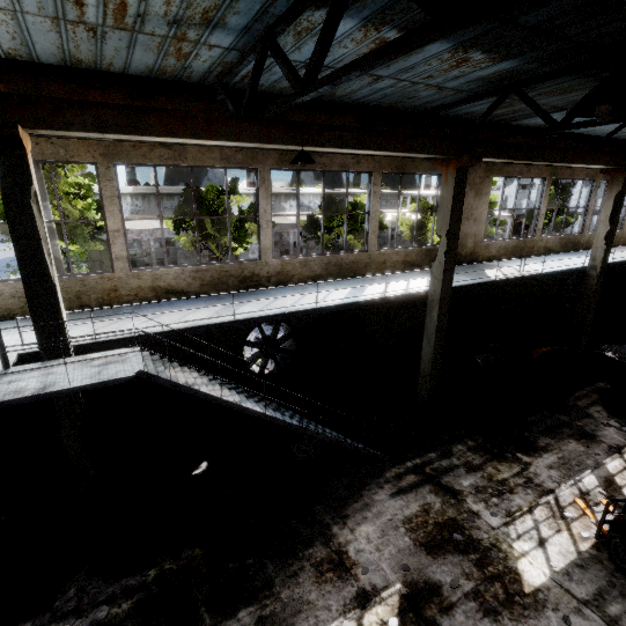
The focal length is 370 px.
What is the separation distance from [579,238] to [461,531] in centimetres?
1815

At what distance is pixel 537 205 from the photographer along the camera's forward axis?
705 inches

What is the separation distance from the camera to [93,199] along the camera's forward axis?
2313cm

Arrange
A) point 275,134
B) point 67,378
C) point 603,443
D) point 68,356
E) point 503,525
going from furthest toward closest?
point 603,443 > point 503,525 > point 275,134 > point 68,356 > point 67,378

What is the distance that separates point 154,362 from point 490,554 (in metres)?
7.66

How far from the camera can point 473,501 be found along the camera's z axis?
877 centimetres

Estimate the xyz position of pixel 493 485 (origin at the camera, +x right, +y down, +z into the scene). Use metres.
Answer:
(4.46, 4.31, 9.31)

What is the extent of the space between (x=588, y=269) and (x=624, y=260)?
332 centimetres

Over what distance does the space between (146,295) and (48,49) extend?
17.8ft

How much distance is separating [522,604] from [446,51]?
34.8 ft

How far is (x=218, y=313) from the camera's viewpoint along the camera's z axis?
9221 mm

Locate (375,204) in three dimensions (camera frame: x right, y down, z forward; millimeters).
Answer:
(2092, -3707, 12968)

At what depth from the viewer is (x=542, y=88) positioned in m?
10.7

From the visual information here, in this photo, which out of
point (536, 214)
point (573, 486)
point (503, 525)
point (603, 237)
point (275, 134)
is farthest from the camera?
point (536, 214)

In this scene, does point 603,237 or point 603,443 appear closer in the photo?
point 603,443

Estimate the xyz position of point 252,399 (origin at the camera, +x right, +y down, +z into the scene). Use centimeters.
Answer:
(-133, 189, 789)

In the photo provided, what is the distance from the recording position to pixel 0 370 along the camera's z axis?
5.93 meters

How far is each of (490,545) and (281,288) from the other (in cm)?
837

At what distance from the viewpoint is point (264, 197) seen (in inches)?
429

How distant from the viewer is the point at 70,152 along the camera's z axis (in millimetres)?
8295

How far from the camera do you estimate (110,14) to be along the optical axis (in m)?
5.93

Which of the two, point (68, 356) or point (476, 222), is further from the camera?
point (476, 222)

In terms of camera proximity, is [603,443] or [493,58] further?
[603,443]
